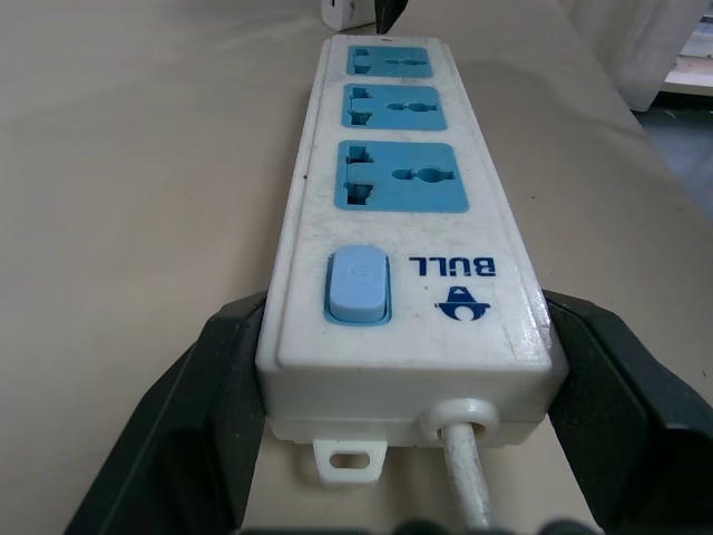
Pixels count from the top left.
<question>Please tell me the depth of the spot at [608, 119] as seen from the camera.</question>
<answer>about 20.7 centimeters</answer>
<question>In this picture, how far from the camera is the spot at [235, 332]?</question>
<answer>about 7.5 centimeters</answer>
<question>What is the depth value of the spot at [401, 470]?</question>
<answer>about 9.9 centimeters</answer>
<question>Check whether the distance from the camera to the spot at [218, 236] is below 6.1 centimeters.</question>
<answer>no</answer>
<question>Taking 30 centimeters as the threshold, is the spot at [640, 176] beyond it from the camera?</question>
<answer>no</answer>
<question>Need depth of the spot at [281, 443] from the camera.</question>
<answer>about 10.1 centimeters</answer>
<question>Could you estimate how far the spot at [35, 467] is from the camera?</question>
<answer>about 9.2 centimeters</answer>
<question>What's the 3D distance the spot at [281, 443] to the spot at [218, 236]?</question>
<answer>about 7.0 centimeters</answer>
